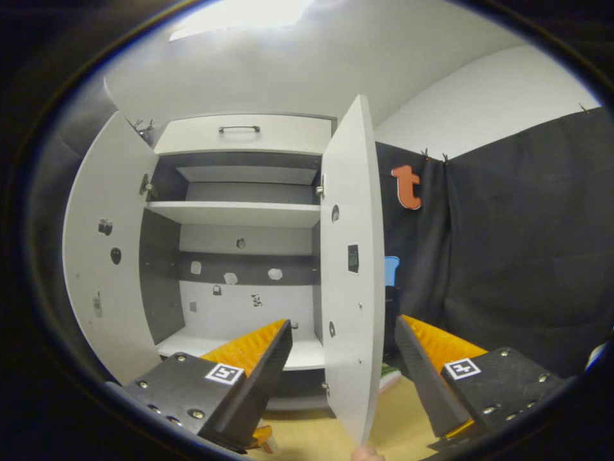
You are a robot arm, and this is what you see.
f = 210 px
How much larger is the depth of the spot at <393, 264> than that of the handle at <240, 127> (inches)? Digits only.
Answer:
16.4
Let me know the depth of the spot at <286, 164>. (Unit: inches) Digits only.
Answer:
21.7
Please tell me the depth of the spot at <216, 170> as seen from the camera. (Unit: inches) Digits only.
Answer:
22.8
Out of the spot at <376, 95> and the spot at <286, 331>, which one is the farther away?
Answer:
spot at <376, 95>
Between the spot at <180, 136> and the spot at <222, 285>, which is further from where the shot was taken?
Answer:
spot at <222, 285>
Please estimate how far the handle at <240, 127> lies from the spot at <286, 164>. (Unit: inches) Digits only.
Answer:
7.1
